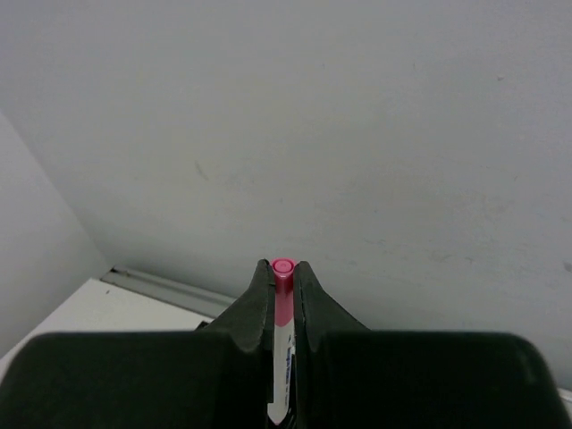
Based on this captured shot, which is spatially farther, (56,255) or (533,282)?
(56,255)

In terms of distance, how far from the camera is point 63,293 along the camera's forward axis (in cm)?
69.8

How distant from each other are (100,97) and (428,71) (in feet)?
1.309

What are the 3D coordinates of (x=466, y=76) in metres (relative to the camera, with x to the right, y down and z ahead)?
(0.127, -0.104, 0.254)

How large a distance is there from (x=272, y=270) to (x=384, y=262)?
0.947 feet

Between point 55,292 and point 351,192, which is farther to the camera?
point 55,292

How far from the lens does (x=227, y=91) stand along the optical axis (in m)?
0.355

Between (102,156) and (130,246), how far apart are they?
0.196 meters

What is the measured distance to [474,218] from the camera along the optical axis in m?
0.317

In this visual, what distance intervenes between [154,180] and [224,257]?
0.152 meters

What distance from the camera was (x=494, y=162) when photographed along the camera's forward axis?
0.919 feet

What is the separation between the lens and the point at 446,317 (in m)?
0.404

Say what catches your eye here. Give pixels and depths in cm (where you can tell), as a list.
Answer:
- plain grey wall [357,134]: 31.9 cm
- pink pen [283,308]

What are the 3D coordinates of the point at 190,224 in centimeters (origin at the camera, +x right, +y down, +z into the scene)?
(-15.2, 0.9, 52.6)

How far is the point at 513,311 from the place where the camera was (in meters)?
0.357

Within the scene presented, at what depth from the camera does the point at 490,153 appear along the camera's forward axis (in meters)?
0.278

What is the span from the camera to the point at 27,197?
2.037ft

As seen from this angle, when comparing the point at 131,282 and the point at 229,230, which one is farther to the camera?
the point at 131,282
